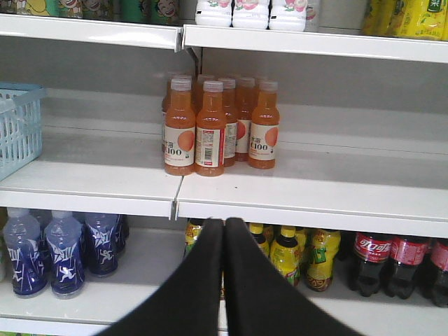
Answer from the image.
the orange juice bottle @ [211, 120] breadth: 57 mm
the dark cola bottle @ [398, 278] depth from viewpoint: 825 mm
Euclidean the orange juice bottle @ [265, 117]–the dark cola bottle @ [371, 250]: 392 mm
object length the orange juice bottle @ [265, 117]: 193 mm
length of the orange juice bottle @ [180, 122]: 197 mm
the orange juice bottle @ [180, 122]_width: 59 mm
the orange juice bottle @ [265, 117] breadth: 57 mm
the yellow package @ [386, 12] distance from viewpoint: 702 mm
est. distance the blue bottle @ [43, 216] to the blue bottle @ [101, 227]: 125 mm
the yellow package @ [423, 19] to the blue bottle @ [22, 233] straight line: 861 mm
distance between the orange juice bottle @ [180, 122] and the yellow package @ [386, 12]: 469 mm
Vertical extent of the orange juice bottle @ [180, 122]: 189 mm
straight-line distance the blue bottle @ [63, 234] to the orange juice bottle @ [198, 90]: 414 mm
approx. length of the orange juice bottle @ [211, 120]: 194 mm
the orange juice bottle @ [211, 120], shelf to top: 187 mm
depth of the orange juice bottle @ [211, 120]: 694 mm
